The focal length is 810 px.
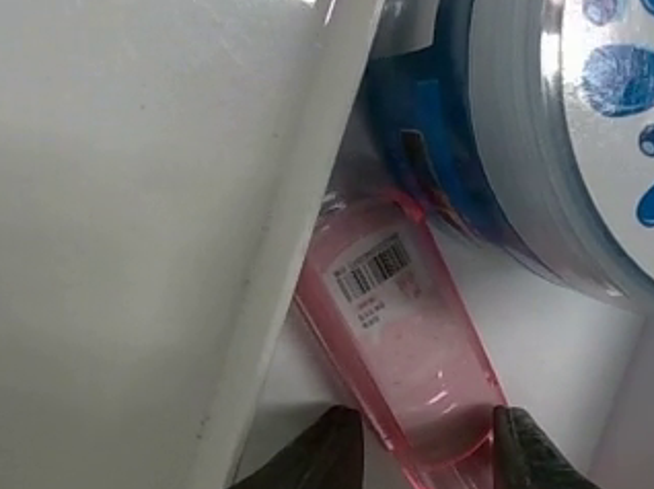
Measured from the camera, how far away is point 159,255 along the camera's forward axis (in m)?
0.145

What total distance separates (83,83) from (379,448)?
0.083m

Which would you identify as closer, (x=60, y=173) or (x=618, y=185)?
(x=618, y=185)

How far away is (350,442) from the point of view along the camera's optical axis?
136 mm

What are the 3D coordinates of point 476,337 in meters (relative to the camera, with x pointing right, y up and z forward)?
(0.028, -0.017, 0.146)

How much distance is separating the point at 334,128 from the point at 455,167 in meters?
0.026

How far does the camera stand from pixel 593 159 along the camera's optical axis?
7.9 centimetres

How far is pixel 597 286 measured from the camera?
0.091 m

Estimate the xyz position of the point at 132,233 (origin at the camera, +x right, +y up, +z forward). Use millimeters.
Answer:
(-32, 1, 144)

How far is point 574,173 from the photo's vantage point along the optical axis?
0.079 meters

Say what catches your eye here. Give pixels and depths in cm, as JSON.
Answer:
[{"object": "pink tube", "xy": [404, 368], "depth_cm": 13.9}]

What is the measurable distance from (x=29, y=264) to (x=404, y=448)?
0.070m

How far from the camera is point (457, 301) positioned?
0.469 feet

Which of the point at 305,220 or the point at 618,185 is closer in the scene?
the point at 618,185

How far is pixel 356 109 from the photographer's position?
0.144 metres

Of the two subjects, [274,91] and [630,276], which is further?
[274,91]

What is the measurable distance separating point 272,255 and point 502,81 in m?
0.065

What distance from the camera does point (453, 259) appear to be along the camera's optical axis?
152 mm
